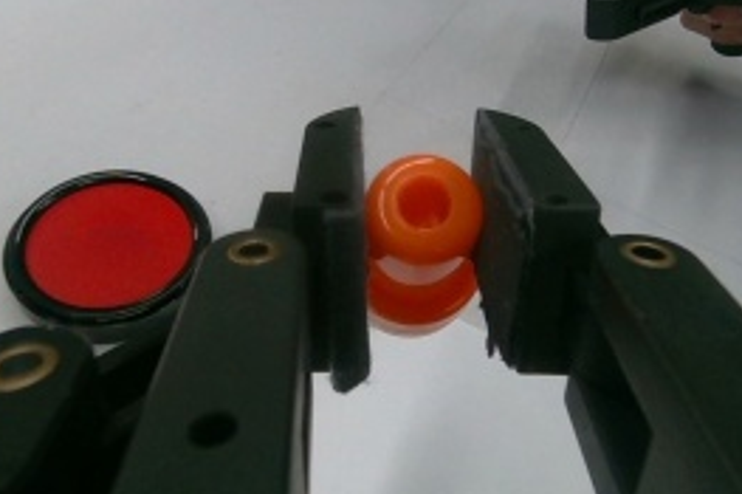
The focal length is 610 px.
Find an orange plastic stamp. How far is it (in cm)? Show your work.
Position in the image: (421, 193)
Edges: (424, 156), (424, 331)
Span in pixels = 331 − 156 = 175 px
Real span ≈ 3.1 cm
Distance = focal length × real span ÷ span in pixels = 610 × 3.1 ÷ 175 = 10.8 cm
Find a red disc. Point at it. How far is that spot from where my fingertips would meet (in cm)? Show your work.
Where the fingertips would meet: pixel (402, 193), depth ≈ 10.8 cm
Red disc: pixel (111, 241), depth ≈ 21.6 cm
Forward = object depth − fingertip depth = 21.6 − 10.8 = 10.8 cm
Right of the fingertips ≈ -9.8 cm
Down from the fingertips ≈ 1.2 cm
Straight-line distance = √(forward² + right² + down²) = √(10.8² + (-9.8)² + 1.2²) = 14.6 cm
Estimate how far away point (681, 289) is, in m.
0.07
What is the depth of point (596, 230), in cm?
8.3
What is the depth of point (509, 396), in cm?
21.6
